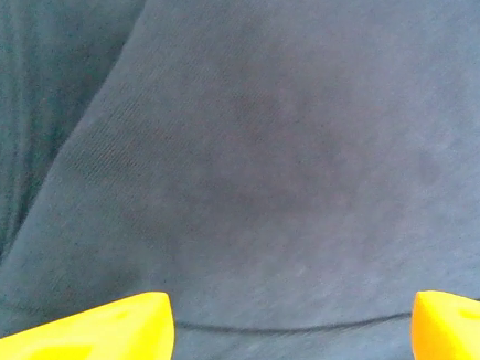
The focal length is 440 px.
Along the approach axis only, how far from the fingertips to the navy cloth seen at (x=306, y=129)? (in cm) A rough figure will do. Just the number.
4
